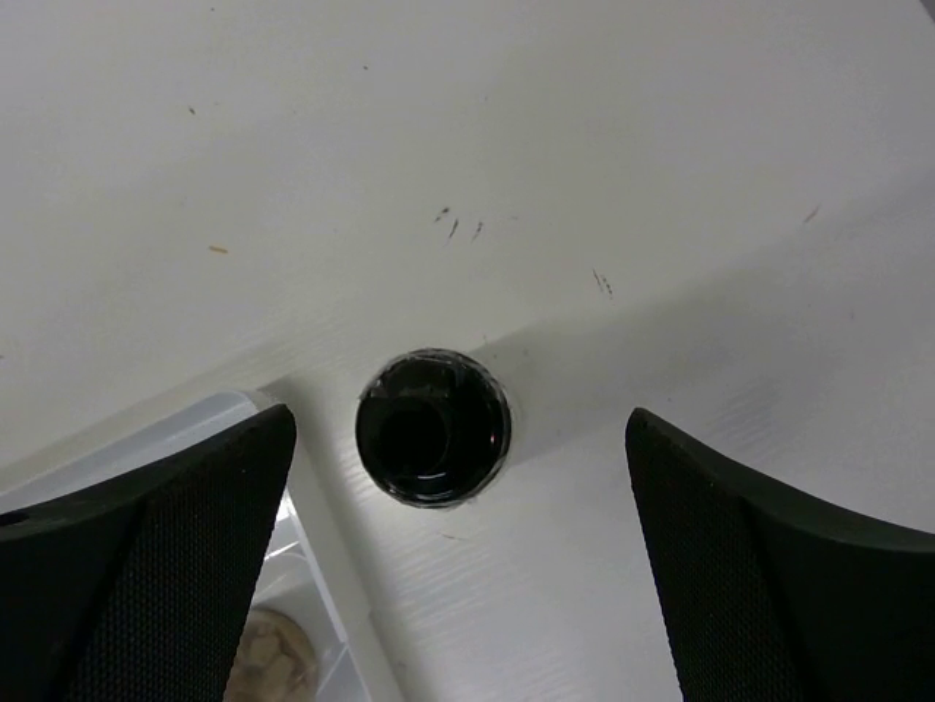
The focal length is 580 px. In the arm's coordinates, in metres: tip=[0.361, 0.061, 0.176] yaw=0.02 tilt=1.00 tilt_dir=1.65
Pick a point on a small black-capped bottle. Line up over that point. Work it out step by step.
Small black-capped bottle: pixel (427, 423)
Spot straight below the gripper: (475, 421)
Gap right in the picture ≈ -0.014 m
Gap up in the picture ≈ -0.001 m
Picture right, in the arm's axes = (cos(yaw), sin(yaw)) = (cos(0.02), sin(0.02)) = (1.000, 0.020)
Picture up, in the arm's axes = (-sin(yaw), cos(yaw)) = (-0.020, 1.000)
Move = gap right * picture right + gap up * picture up = -0.014 * (1.000, 0.020) + (-0.001) * (-0.020, 1.000) = (-0.014, -0.001) m
Goal = tip + move = (0.361, 0.061) + (-0.014, -0.001) = (0.347, 0.060) m
Length of the move = sqrt((-0.014)^2 + (-0.001)^2) = 0.014 m
Lined up to begin with (within 0.02 m)? 0.014 < 0.02, so yes
